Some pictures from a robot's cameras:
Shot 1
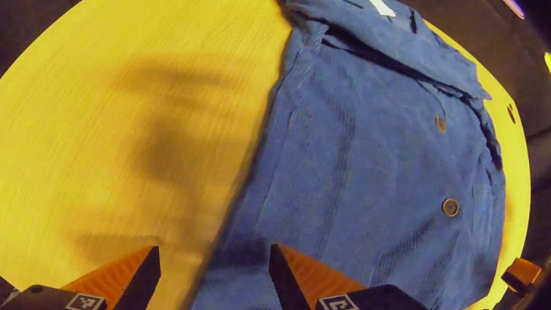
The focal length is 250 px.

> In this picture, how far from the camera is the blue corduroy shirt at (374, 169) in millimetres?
199 mm
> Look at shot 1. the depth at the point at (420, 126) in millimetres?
233 mm
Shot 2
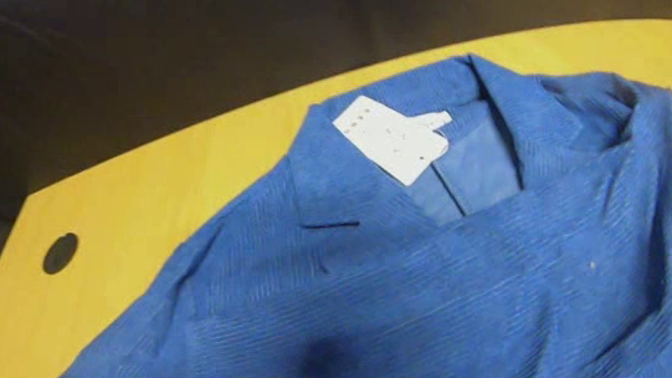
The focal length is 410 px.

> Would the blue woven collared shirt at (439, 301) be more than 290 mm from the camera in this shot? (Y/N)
N
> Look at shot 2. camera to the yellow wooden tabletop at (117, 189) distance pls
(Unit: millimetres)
379 mm
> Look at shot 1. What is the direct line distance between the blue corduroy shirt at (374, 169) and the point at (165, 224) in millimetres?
173 mm
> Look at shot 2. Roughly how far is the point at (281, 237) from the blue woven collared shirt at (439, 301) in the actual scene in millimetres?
121 mm
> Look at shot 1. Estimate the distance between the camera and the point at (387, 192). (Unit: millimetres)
196 mm
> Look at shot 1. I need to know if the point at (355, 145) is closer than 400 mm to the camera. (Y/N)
Y
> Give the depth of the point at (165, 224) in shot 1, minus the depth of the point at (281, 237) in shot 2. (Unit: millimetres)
-121 mm
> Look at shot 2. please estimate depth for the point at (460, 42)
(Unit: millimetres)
397 mm
